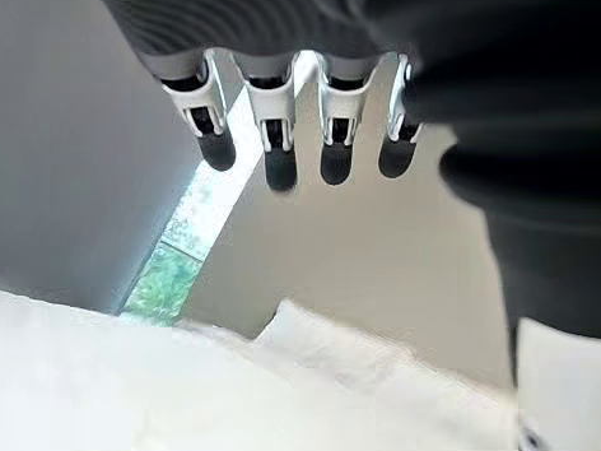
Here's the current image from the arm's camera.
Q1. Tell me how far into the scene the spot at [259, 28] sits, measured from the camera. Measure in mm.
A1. Approximately 76 mm.

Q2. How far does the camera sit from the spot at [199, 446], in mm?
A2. 427 mm, roughly.

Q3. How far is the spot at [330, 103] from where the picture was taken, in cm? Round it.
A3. Its depth is about 16 cm.

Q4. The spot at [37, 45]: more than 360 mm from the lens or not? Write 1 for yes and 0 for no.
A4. 1

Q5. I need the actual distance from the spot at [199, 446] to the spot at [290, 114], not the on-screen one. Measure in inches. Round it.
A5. It comes to 16 in.

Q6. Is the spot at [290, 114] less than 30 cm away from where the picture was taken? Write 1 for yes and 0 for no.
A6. 1

